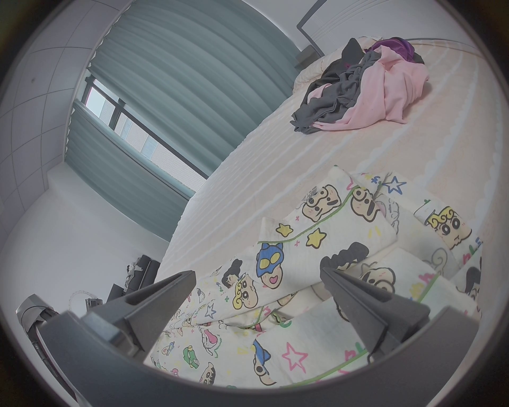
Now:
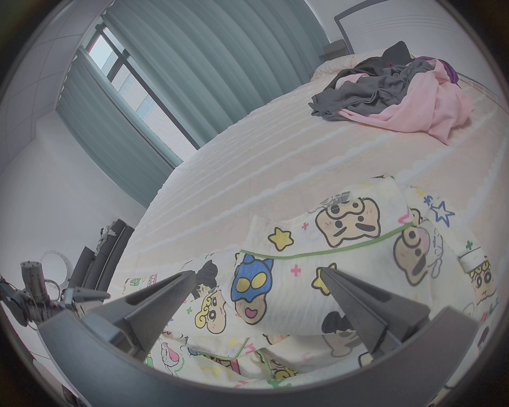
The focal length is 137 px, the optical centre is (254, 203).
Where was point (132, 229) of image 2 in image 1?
[158, 261]
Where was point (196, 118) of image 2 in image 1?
[200, 151]
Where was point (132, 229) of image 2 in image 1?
[157, 262]
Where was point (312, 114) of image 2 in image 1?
[295, 130]
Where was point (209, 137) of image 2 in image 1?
[214, 166]
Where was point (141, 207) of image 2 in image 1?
[163, 241]
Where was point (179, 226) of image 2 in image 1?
[205, 246]
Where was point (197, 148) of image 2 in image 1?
[206, 177]
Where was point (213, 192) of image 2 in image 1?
[228, 213]
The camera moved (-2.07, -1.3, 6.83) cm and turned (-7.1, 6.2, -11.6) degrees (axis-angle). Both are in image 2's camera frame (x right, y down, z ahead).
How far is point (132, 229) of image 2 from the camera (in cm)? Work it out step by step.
In image 1: (157, 262)
Lens distortion: too large to triangulate
Estimated depth ≈ 170.0 cm
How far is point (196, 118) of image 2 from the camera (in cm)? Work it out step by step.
In image 1: (200, 151)
Lens distortion: too large to triangulate
Estimated depth ≈ 123.4 cm
